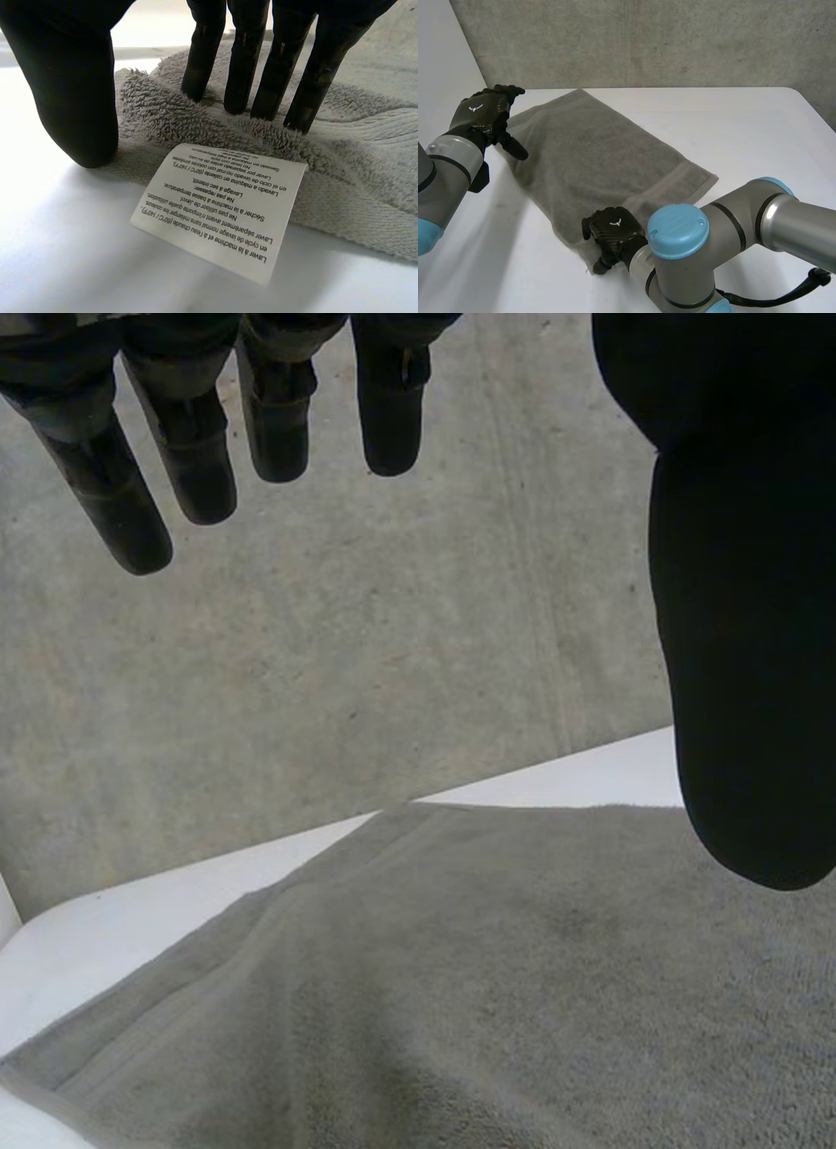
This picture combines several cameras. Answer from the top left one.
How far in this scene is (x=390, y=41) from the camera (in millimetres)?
611
